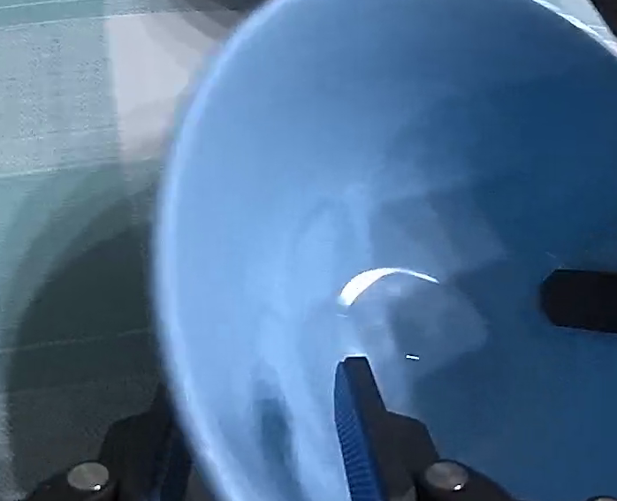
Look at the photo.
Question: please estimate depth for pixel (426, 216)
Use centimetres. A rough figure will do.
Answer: 18 cm

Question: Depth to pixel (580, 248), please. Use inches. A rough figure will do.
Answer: 7 in

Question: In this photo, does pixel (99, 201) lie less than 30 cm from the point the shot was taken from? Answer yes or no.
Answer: yes

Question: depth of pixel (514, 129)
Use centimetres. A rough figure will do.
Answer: 17 cm

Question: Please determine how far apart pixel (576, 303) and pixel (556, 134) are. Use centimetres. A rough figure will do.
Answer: 6 cm

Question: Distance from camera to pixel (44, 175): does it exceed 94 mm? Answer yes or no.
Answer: yes

